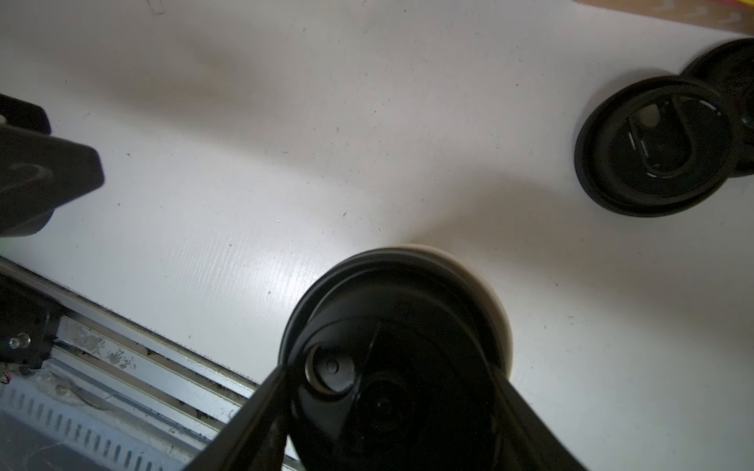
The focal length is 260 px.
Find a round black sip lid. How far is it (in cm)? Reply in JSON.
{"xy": [658, 143], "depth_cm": 17.4}
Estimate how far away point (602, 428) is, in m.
0.208
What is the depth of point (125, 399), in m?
0.246
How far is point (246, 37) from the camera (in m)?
0.228
